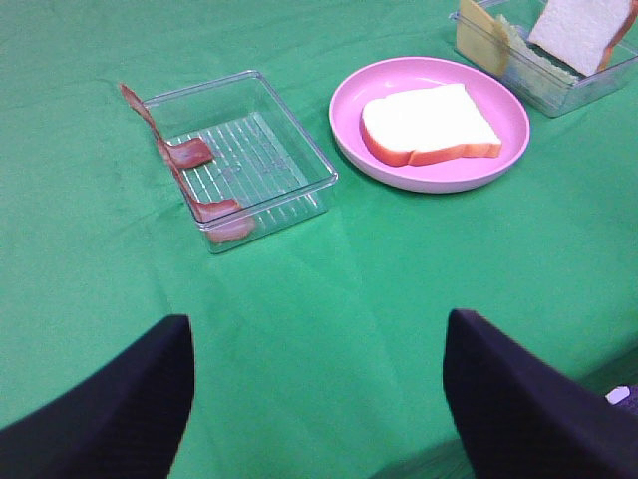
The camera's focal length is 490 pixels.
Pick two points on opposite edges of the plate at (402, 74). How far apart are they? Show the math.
Physical span ≈ 20.6 cm
Edges: (331, 125), (528, 125)
Span in the image = 528 - 331 = 197 px
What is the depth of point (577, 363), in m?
0.384
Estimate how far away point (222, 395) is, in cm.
36.0
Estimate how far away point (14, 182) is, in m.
0.499
